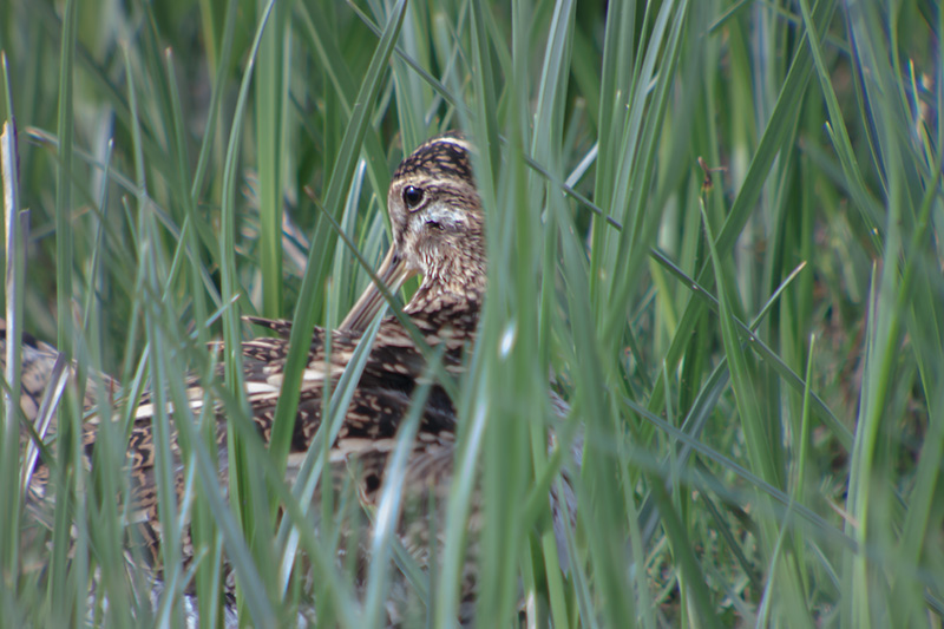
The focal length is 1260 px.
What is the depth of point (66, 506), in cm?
28.8
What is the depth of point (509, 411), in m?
0.244
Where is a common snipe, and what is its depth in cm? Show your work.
Position in the image: (392, 356)
Edge pixels: (156, 559), (482, 215)
Span in pixels = sqrt((482 - 156)**2 + (559 - 215)**2) = 474 px
True span ~ 14.5 cm
Distance from the camera = focal length * true span / span in pixels = 1260 * 14.5 / 474 = 38.5 cm
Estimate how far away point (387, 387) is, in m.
0.372
